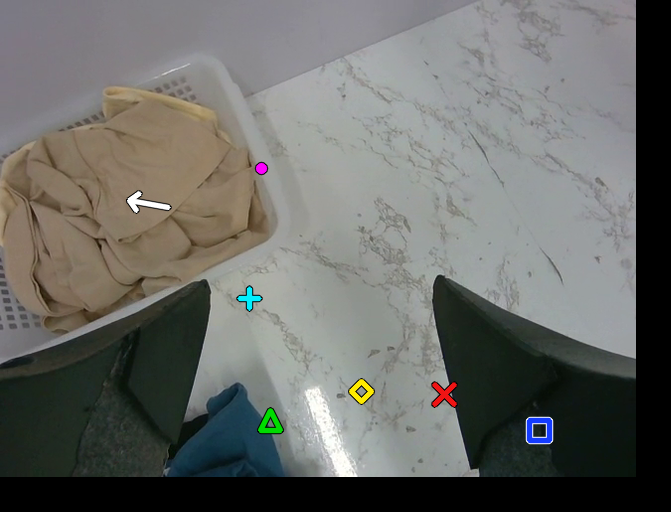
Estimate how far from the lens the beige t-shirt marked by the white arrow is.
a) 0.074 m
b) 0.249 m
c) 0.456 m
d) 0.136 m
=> c) 0.456 m
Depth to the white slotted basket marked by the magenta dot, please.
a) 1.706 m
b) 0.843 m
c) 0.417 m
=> c) 0.417 m
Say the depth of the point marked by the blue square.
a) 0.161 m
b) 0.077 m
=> b) 0.077 m
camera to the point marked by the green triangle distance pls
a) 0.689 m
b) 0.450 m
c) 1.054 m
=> b) 0.450 m
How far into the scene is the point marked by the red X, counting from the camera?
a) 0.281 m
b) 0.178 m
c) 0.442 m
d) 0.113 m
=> c) 0.442 m
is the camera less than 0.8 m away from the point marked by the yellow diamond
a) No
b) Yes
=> b) Yes
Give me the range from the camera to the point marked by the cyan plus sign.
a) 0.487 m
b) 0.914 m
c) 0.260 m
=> a) 0.487 m
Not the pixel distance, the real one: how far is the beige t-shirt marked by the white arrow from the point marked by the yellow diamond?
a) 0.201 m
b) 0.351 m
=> b) 0.351 m
